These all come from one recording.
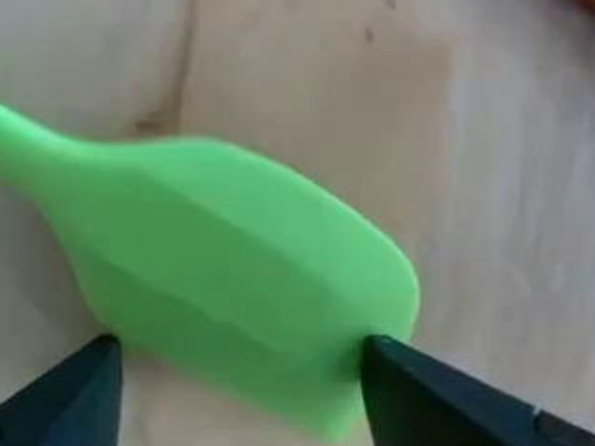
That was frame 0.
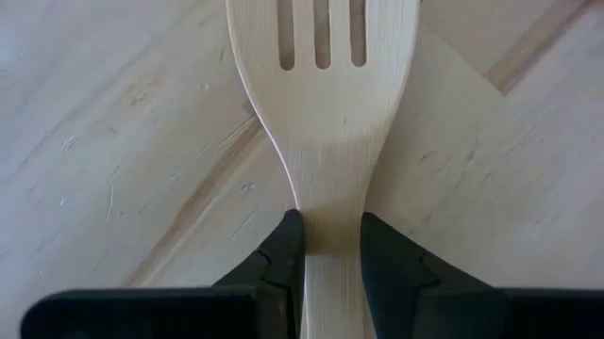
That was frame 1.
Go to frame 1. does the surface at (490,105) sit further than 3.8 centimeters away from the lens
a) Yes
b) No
a
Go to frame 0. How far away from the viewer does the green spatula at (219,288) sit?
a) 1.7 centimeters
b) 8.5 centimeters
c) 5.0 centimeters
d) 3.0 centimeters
b
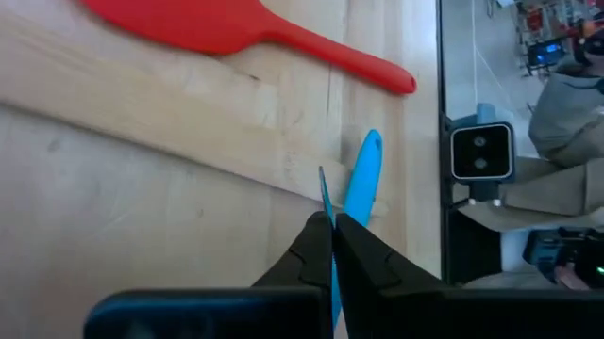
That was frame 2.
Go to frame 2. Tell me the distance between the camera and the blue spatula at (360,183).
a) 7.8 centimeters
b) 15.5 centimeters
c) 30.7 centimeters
b
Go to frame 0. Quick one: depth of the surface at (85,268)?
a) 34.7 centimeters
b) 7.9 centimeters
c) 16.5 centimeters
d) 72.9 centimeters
b
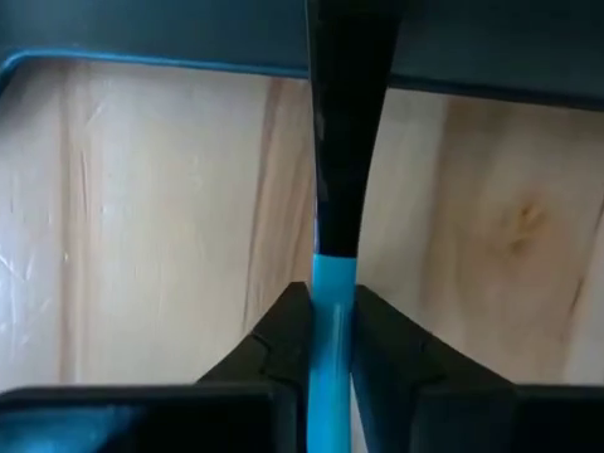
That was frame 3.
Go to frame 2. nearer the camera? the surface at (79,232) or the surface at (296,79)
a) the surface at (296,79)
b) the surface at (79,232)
b
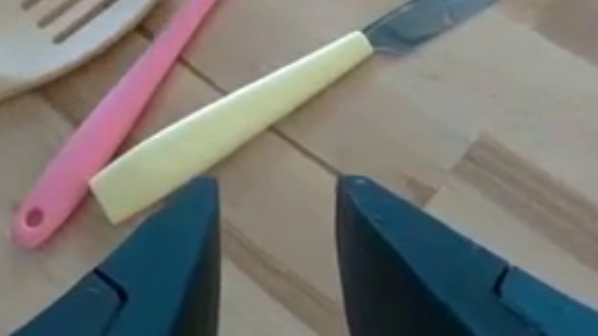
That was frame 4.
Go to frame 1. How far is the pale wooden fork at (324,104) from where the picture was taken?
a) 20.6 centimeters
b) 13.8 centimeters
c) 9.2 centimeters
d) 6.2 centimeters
c
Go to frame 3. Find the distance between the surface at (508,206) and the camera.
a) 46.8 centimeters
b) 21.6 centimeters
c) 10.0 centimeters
c
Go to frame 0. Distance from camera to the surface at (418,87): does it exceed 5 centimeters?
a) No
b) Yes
b
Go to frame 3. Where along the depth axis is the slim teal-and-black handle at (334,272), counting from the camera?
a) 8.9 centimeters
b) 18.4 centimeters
a
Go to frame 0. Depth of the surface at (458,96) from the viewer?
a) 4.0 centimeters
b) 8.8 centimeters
b
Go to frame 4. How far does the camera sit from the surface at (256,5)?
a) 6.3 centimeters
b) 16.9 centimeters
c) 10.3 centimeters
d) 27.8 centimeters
d
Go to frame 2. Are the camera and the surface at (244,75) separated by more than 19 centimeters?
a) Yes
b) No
b
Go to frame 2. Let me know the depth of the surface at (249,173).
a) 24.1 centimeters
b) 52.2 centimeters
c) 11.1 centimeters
c
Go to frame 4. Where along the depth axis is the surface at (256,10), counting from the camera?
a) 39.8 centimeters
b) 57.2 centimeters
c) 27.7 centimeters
c
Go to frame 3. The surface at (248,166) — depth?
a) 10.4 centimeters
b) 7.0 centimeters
a
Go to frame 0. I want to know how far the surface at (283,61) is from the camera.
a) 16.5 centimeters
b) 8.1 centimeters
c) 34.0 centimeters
b
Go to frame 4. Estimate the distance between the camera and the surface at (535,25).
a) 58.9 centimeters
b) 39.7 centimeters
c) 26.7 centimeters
c
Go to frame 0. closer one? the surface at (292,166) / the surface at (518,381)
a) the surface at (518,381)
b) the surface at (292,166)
b
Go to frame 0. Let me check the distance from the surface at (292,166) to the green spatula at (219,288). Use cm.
1.9 centimeters.
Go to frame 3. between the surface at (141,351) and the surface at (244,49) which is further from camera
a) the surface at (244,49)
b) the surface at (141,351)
b
